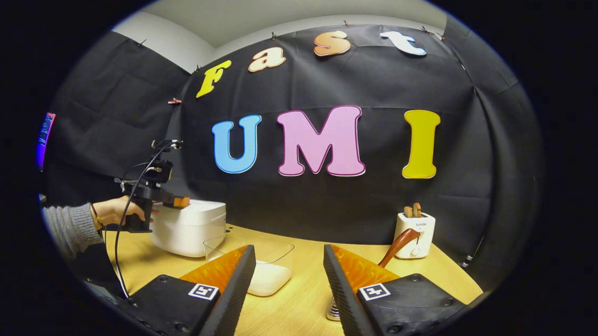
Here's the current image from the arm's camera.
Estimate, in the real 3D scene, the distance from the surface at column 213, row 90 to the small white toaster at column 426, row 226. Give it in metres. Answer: 1.332 meters
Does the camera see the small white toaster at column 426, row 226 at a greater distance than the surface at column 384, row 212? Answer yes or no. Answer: No
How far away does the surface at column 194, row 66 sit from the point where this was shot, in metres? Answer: 1.061 meters
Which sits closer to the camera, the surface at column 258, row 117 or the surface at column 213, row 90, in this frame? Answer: The surface at column 258, row 117
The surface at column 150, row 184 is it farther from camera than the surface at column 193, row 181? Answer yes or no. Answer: No
